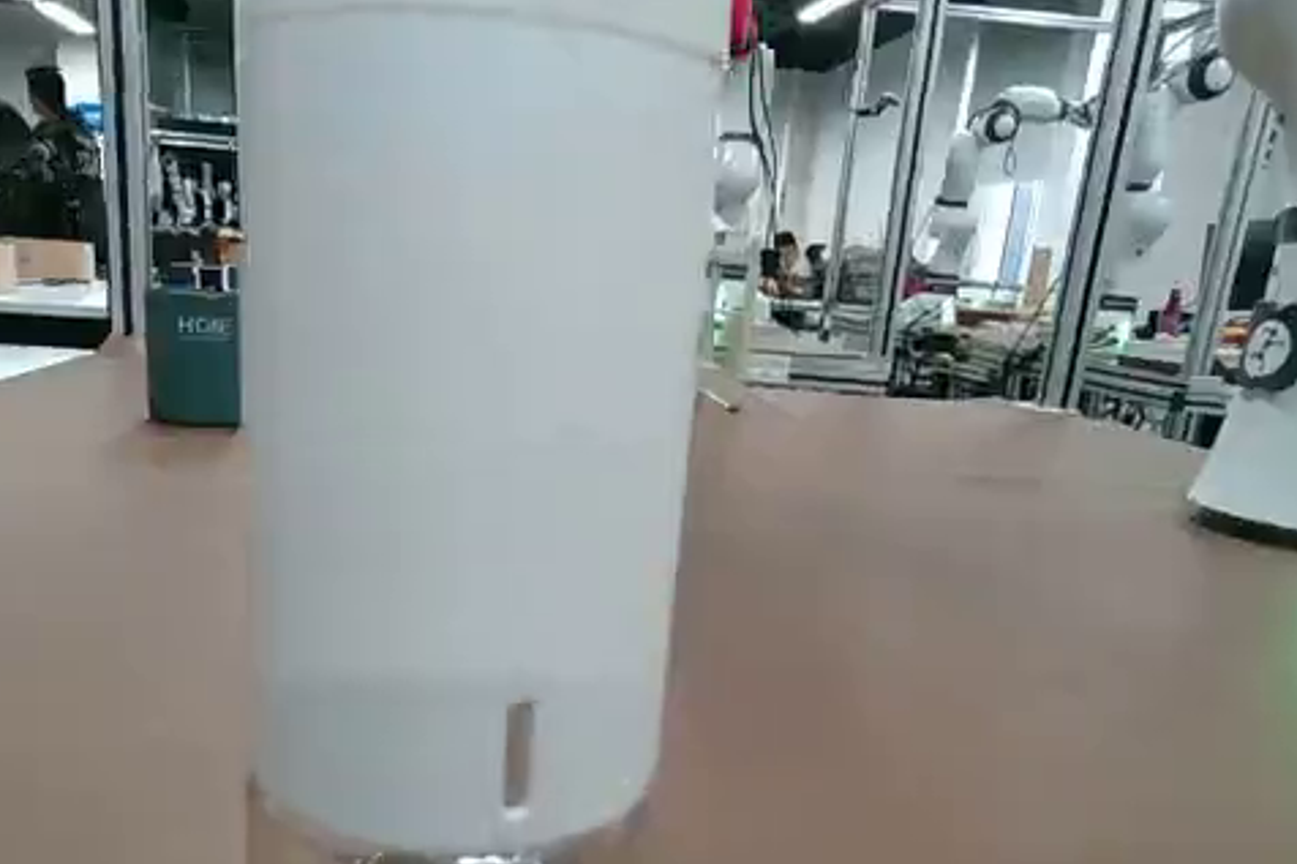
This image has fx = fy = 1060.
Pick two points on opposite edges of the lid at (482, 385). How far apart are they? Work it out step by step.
True span ≈ 5.8 cm
Endpoints: (243, 385), (693, 385)
Span in the image = 693 - 243 = 450 px
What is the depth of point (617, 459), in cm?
12.9
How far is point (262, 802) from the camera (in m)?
0.151
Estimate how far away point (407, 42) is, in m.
0.111
